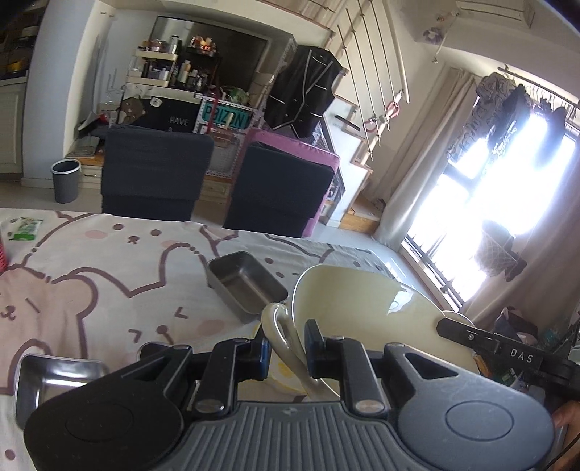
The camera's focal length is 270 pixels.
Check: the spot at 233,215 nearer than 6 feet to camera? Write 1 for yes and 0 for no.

1

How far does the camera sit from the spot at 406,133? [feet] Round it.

9 feet.

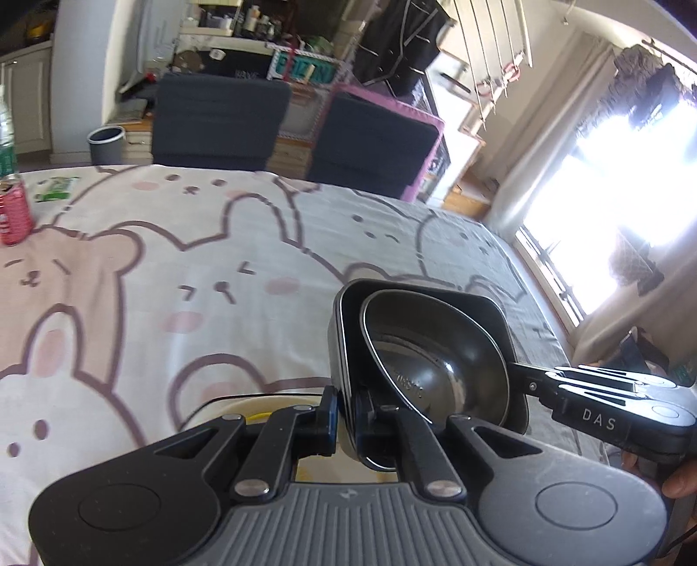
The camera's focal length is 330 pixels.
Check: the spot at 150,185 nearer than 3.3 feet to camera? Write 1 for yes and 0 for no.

1

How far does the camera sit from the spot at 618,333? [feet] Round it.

5 feet.

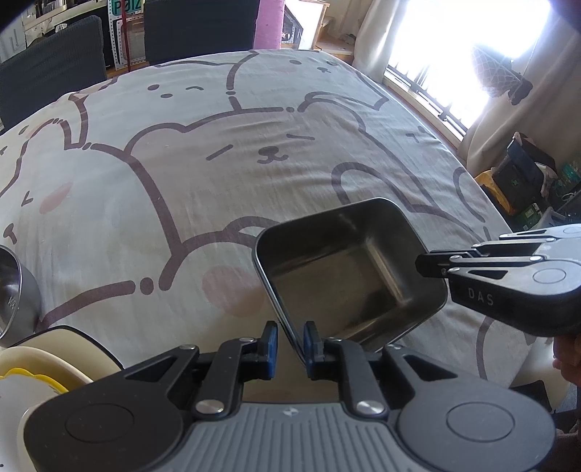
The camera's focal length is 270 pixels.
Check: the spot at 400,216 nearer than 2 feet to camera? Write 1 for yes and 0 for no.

1

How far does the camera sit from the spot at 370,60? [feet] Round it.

6 feet.

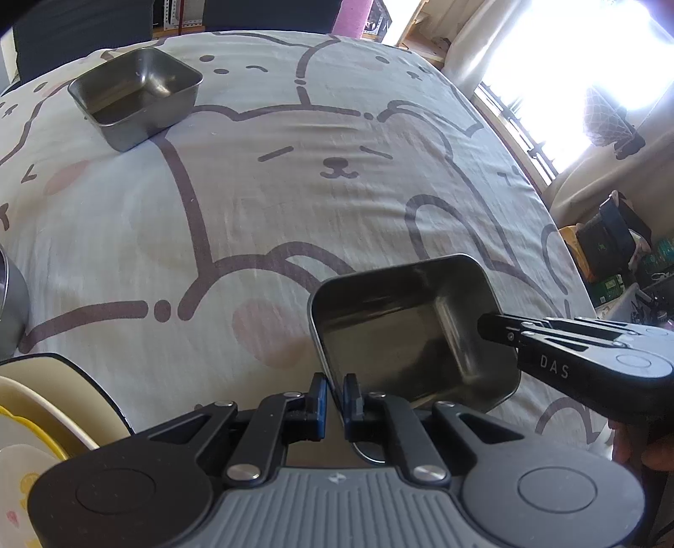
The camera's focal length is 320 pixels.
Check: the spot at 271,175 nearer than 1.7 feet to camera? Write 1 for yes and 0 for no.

1

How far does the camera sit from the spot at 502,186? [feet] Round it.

1 foot.

